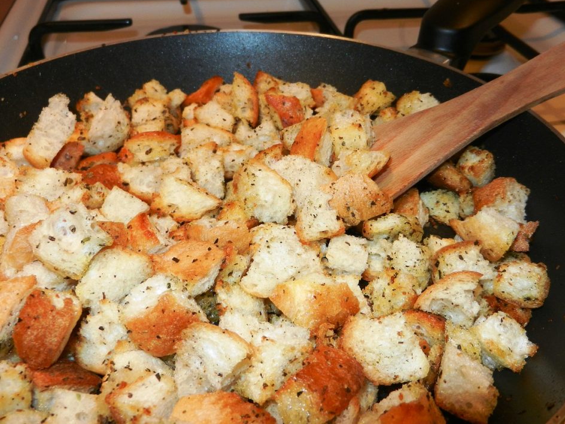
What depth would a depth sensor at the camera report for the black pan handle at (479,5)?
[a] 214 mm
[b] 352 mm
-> [b] 352 mm
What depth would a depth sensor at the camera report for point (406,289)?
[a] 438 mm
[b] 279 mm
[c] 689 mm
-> [b] 279 mm
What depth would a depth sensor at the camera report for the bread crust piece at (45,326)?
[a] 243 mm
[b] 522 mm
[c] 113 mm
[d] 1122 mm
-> [a] 243 mm
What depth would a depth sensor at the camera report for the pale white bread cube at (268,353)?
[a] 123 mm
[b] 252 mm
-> [b] 252 mm
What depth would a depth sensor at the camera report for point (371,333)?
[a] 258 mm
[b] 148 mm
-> [a] 258 mm
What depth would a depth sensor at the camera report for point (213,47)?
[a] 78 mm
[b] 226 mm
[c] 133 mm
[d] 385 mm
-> [d] 385 mm
